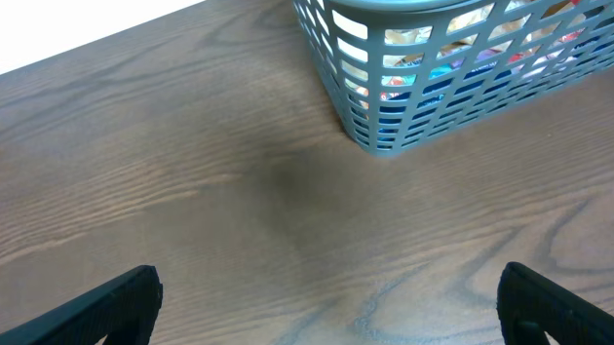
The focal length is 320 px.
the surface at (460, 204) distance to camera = 36.9 cm
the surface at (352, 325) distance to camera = 33.5 cm
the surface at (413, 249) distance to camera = 35.6 cm
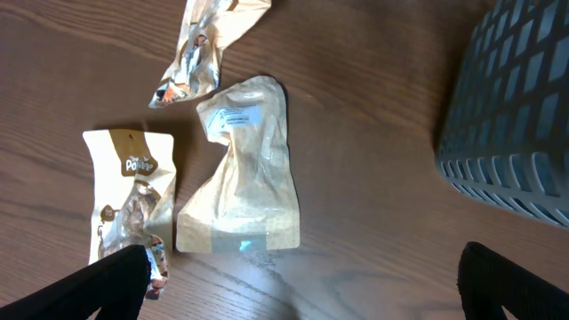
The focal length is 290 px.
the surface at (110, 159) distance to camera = 39.1 cm
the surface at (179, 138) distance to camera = 39.7 cm
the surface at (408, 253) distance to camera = 37.1 cm
